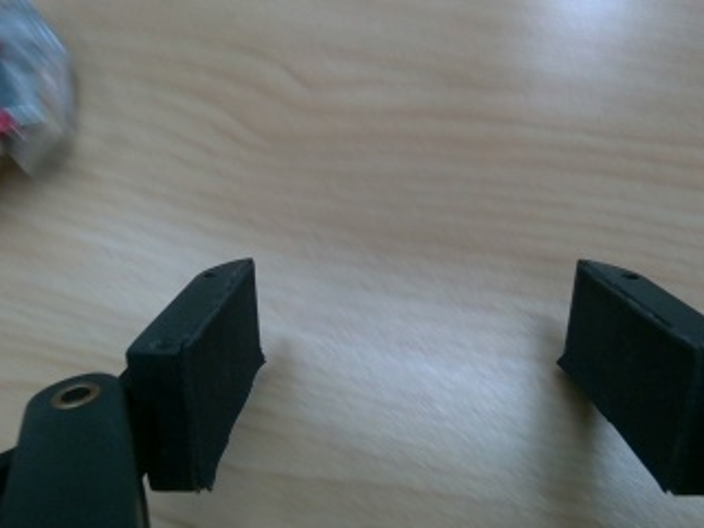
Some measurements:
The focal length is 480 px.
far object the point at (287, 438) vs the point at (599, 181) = The point at (599, 181).
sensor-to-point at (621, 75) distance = 5.8 in.
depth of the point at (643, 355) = 2.7 in.
